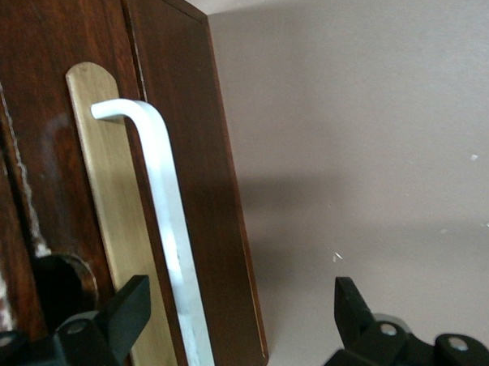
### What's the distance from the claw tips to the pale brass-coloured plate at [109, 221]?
7.6cm

